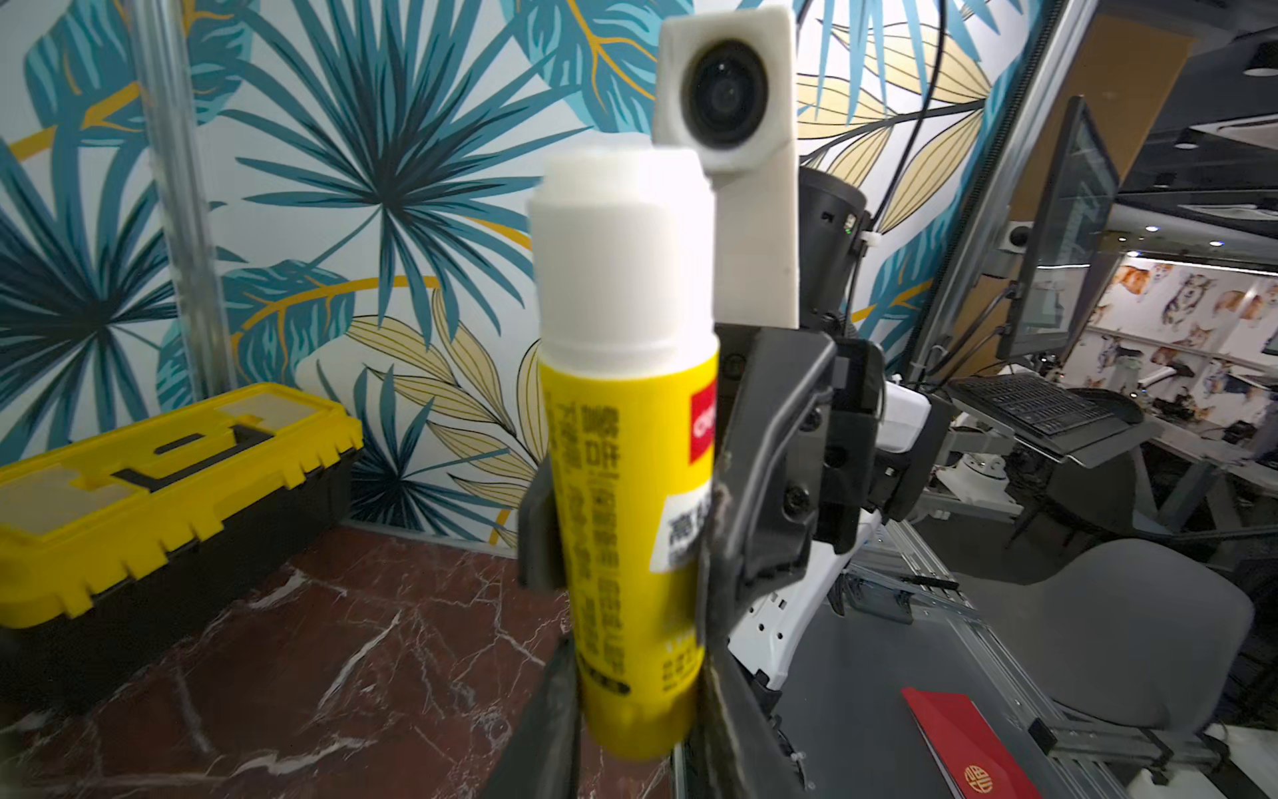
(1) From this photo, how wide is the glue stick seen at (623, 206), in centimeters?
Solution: 2
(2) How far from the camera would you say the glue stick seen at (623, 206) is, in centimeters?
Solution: 5
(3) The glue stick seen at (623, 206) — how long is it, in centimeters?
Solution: 8
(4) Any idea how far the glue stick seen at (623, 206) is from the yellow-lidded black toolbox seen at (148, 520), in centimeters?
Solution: 61
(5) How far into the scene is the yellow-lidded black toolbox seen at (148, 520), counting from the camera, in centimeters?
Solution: 42
